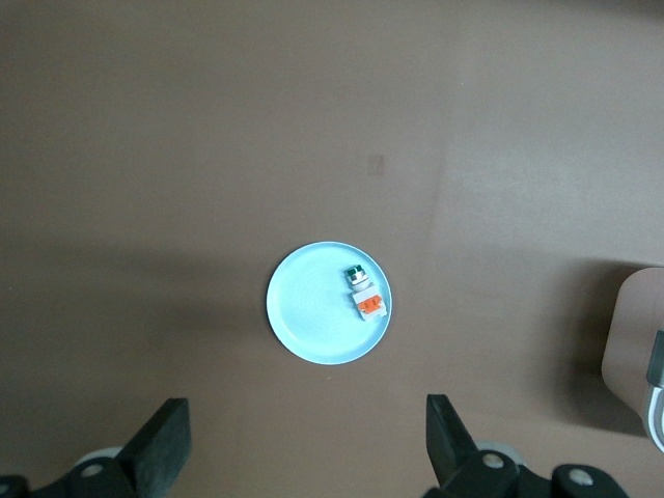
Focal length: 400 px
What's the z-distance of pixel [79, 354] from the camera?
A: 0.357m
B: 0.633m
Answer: B
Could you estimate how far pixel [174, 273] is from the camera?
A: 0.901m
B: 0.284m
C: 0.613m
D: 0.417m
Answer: C
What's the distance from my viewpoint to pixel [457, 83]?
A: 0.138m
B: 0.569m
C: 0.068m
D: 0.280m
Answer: B
